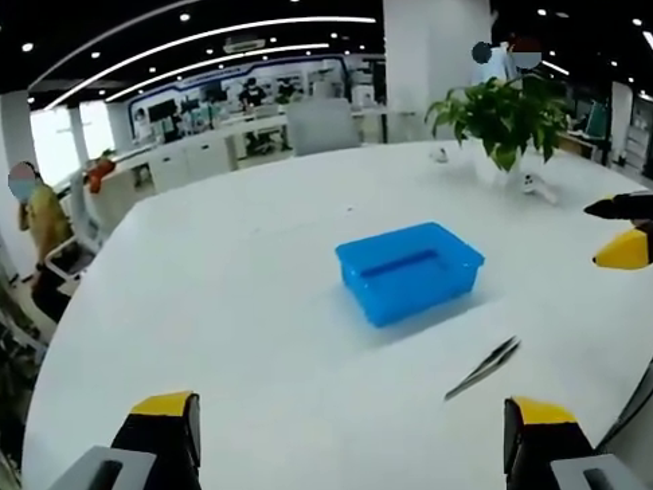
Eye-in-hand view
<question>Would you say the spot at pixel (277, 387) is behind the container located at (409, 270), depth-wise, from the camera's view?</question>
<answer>no</answer>
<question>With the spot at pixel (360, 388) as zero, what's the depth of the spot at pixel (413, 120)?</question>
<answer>2.73 m</answer>
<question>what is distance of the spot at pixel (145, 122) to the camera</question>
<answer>4.21 m</answer>
